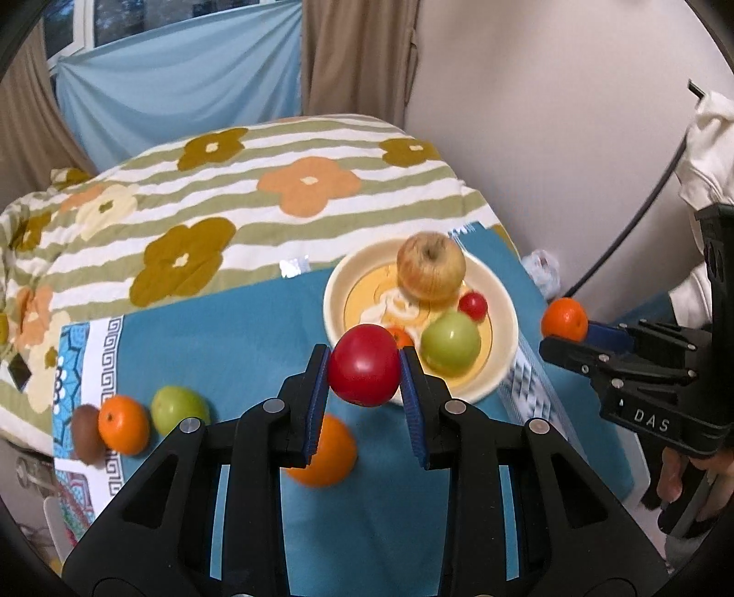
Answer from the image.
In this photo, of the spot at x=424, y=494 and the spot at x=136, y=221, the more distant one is the spot at x=136, y=221.
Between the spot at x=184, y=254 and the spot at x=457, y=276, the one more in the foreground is the spot at x=457, y=276.
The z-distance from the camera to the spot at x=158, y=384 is 8.3 inches.
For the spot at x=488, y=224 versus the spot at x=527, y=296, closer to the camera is the spot at x=527, y=296.
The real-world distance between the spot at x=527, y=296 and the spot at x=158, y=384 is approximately 17.1 inches.
